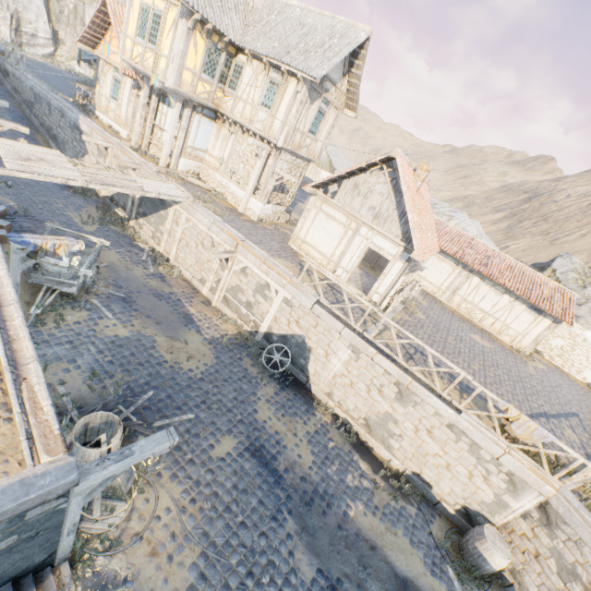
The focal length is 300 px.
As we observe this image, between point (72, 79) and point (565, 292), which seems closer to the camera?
point (565, 292)

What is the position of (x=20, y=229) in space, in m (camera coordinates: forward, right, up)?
(12.25, -11.39, 2.74)

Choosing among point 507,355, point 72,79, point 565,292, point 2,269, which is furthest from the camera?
point 72,79

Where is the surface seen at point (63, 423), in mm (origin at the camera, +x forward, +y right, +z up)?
(7141, -5612, -3091)

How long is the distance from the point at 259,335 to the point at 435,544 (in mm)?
9191

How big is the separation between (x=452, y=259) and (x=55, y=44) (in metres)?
53.8

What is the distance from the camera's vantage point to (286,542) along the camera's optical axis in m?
7.30

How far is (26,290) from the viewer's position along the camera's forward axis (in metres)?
9.91

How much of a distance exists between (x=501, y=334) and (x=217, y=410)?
1878 centimetres

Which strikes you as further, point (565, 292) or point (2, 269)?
point (565, 292)

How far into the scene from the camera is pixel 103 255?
43.7ft

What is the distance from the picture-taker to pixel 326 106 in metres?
15.3

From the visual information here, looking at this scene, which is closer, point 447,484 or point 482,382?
point 447,484

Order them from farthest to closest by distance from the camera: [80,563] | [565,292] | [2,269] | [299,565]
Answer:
[565,292] → [299,565] → [2,269] → [80,563]

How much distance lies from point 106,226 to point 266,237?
839 cm

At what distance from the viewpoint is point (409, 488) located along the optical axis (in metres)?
10.1

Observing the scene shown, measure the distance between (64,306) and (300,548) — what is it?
10336mm

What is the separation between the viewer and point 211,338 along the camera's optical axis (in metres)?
12.1

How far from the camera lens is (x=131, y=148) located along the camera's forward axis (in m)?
16.8

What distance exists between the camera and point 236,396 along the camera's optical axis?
33.6ft

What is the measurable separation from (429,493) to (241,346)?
867cm

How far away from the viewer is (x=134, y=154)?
51.8 ft

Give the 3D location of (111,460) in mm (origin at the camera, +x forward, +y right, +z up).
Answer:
(4441, -2769, -2477)
